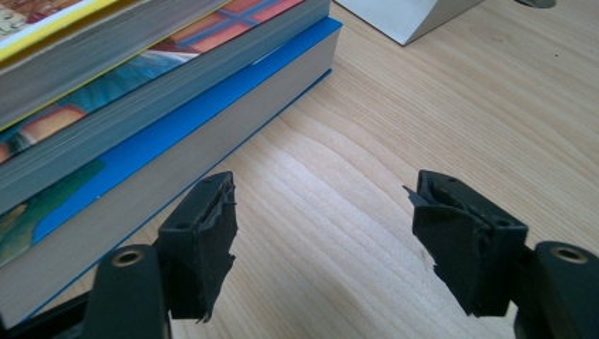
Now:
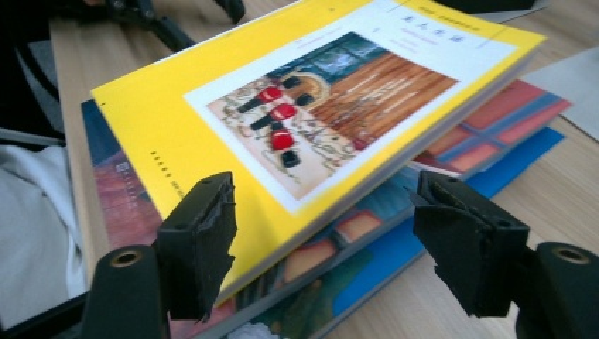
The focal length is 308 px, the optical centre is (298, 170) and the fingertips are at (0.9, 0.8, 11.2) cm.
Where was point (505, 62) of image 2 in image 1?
out of view
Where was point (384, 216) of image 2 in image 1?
[91, 108]
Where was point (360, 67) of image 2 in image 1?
out of view
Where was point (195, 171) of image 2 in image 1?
out of view
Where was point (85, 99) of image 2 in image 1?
out of view
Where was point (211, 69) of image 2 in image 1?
out of view
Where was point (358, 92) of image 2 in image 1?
out of view
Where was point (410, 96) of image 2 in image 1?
out of view
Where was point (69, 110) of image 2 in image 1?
out of view
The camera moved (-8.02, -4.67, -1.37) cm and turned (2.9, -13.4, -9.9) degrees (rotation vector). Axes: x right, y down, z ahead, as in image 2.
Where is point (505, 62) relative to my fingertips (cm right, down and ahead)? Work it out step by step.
Same point in image 1: out of view, so can't triangulate
Estimated depth ≈ 16.7 cm
Right of the camera ≈ 11.4 cm
Down from the camera ≈ -5.9 cm
From the fingertips = (right, down, depth) - fingertips = (11.4, -5.9, 16.7) - (0.9, 0.8, 11.2) = (10.5, -6.7, 5.5) cm
Between the fingers? no
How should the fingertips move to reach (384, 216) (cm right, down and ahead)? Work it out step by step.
Same point in image 1: (91, 108)
Lens distortion: small
Without the rotation = (91, 108) rotated by (-2.9, 13.4, 9.9) degrees = (194, 105)
Disparity in x = 194 - 384 = -190 px
Pixels from centre = 194 - 298 = -104 px
Depth = (focal length * move right - pixels from centre * move ahead) / disparity = (308 * (-8.02) - (-104) * (-1.37)) / (-190) = (-2470.16 - 142.48) / (-190) = -2612.64 / (-190) = 13.8 cm
Right of the camera = (x - centre x) * depth / focal length = (384 - 298) * 13.8 / 308 = 3.9 cm
Down from the camera = (y - centre y) * depth / focal length = (216 - 170) * 13.8 / 308 = 2.1 cm
From the fingertips = (right, down, depth) - fingertips = (3.9, 2.1, 13.8) - (0.9, 0.8, 11.2) = (3.0, 1.3, 2.6) cm
Between the fingers? no
